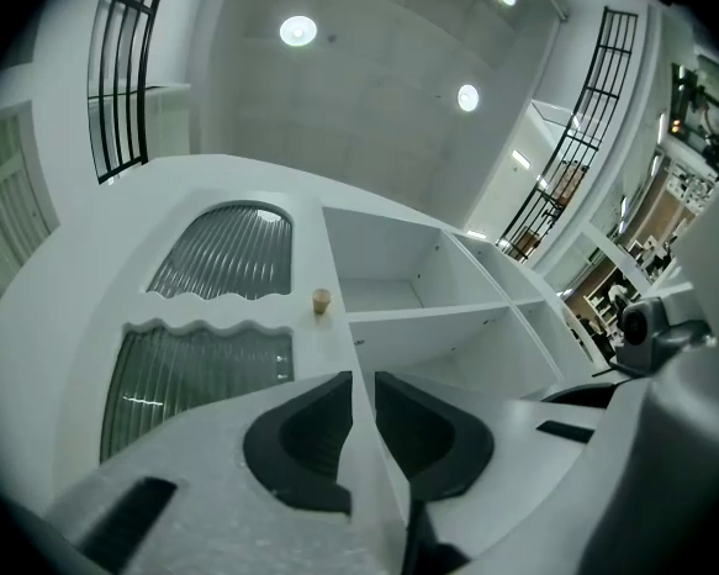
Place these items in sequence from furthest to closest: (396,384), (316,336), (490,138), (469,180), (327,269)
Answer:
(469,180)
(490,138)
(327,269)
(316,336)
(396,384)

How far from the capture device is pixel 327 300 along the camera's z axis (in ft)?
0.616

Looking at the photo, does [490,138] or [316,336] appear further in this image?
[490,138]

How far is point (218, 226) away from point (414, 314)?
1.110 ft

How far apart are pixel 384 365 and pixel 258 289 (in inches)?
11.96

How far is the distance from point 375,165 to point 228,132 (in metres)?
2.964

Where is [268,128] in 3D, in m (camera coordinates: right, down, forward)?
(-1.683, -2.858, 2.560)

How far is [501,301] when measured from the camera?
0.370 m

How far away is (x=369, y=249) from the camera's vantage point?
0.551 m

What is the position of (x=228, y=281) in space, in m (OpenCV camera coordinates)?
(-0.153, -0.006, 0.194)

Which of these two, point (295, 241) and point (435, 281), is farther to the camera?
point (435, 281)

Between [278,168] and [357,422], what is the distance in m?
1.836

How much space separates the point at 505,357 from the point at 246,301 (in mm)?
508

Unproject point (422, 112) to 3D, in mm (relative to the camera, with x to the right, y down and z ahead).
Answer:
(1210, -3429, 2705)

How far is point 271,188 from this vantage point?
1.031 meters

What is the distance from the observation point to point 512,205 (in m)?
4.100

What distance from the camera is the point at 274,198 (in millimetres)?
353

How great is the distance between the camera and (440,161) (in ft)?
11.564

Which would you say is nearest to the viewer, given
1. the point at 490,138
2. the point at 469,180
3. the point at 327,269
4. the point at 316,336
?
the point at 316,336

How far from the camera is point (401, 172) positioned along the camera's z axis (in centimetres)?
367.9

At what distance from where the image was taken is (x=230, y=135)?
242.7 centimetres

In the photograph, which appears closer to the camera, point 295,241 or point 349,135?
point 295,241

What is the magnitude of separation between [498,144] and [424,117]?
1.881 m
